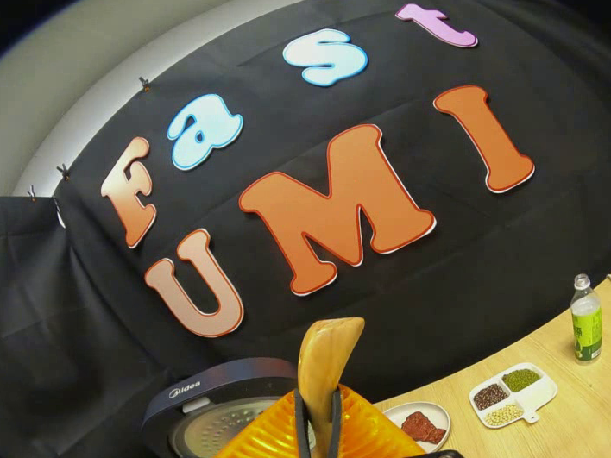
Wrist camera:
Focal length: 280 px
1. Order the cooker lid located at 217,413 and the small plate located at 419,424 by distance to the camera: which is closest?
The cooker lid.
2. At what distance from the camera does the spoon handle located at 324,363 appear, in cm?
About 11.0 cm.
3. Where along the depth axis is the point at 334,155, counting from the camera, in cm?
About 58.0 cm.
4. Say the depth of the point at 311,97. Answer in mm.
About 596 mm.
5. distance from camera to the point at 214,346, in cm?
About 71.2 cm.
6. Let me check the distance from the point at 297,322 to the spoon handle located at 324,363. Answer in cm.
About 55.0 cm.
